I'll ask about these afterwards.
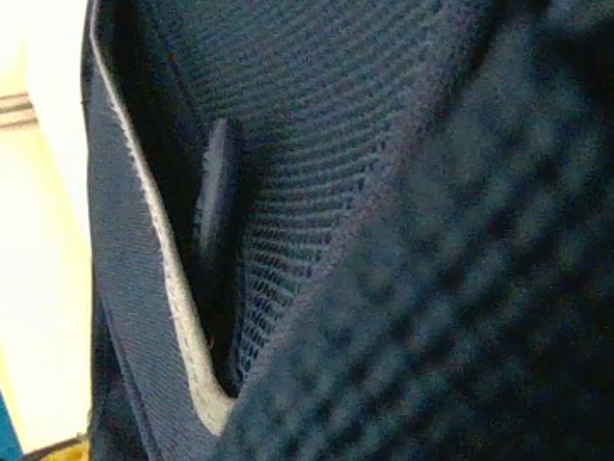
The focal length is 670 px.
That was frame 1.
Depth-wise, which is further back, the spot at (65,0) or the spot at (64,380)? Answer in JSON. {"answer": "spot at (64,380)"}
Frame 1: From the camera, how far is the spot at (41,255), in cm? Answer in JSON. {"answer_cm": 84.8}
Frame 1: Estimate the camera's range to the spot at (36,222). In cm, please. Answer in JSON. {"answer_cm": 85.8}
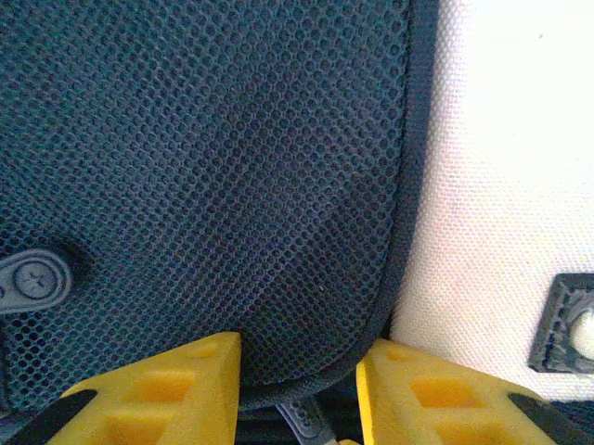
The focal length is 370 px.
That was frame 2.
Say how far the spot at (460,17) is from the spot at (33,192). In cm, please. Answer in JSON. {"answer_cm": 9.9}
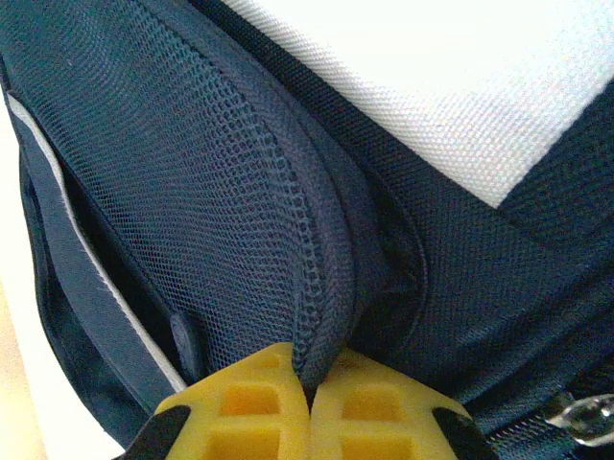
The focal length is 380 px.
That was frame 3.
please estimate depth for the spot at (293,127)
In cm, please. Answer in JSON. {"answer_cm": 8.1}
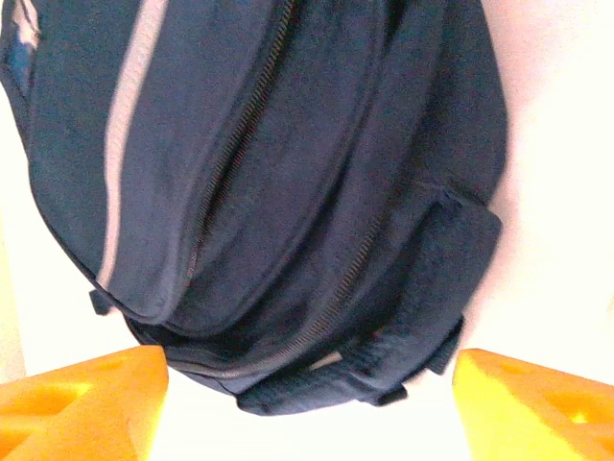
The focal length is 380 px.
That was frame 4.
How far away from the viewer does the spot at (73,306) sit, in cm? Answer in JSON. {"answer_cm": 47.9}
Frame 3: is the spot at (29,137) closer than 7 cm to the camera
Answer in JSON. {"answer": false}
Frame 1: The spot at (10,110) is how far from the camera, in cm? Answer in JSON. {"answer_cm": 87.2}
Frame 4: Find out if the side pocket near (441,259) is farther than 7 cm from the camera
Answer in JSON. {"answer": true}
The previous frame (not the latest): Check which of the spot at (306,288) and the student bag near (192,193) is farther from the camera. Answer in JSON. {"answer": "student bag near (192,193)"}
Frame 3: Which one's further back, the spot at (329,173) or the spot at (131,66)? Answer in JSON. {"answer": "spot at (131,66)"}
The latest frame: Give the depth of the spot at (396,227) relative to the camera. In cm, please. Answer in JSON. {"answer_cm": 12.9}
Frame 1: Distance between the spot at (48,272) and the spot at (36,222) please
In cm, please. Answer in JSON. {"answer_cm": 6.5}
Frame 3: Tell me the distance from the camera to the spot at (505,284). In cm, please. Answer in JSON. {"answer_cm": 7.4}
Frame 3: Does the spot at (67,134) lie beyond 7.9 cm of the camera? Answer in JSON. {"answer": true}
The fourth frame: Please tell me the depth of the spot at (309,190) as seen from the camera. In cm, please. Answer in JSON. {"answer_cm": 14.7}
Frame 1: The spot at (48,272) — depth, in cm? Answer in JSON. {"answer_cm": 84.5}
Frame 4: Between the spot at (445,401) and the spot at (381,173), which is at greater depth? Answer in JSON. {"answer": "spot at (445,401)"}
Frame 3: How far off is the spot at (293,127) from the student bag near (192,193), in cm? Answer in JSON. {"answer_cm": 4.2}
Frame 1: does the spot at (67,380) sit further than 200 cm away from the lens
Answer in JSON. {"answer": false}
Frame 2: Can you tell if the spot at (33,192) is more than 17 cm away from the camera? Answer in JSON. {"answer": false}
